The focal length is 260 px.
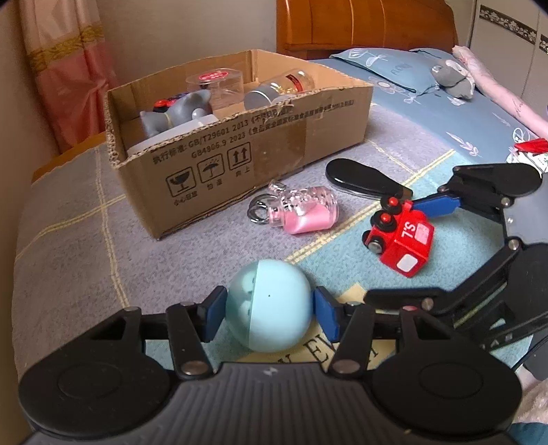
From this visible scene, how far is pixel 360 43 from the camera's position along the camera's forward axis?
0.994m

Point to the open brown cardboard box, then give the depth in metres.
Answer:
(239, 164), 0.195 metres

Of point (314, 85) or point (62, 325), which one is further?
point (314, 85)

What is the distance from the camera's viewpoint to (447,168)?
0.881ft

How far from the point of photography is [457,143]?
1.774ft

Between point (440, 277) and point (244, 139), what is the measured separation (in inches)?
7.31

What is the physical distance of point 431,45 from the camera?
4.002 ft

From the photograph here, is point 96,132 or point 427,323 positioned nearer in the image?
point 427,323

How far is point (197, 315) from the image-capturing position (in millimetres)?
101

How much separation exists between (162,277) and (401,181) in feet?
0.793

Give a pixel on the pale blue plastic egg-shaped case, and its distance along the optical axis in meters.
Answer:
[270,304], 0.128 meters

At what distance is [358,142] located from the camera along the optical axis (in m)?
0.287

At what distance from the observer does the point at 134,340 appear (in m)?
0.067

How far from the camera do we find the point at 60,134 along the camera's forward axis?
0.523m

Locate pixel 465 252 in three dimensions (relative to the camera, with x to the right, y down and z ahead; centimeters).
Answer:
(17.3, 2.6, 18.4)

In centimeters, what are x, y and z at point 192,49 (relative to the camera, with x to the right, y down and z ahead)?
(-32.7, -70.6, 83.8)

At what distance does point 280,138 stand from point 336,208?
0.240 feet

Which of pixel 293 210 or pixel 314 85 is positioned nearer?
pixel 293 210

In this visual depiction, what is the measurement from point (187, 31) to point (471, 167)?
106.3cm
